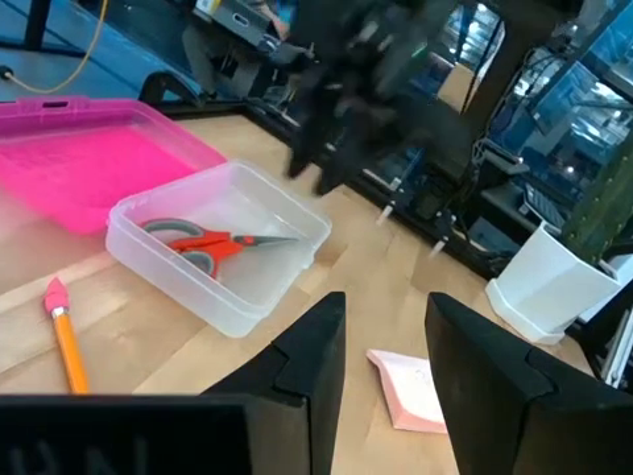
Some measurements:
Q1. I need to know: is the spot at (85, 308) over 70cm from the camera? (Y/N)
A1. N.

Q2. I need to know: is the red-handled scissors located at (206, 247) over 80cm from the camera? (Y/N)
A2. N.

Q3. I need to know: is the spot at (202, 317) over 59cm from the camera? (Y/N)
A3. N.

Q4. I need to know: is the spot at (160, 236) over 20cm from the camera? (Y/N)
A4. Y.

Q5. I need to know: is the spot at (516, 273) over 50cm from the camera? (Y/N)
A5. Y.

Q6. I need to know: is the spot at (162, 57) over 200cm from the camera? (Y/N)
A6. Y.

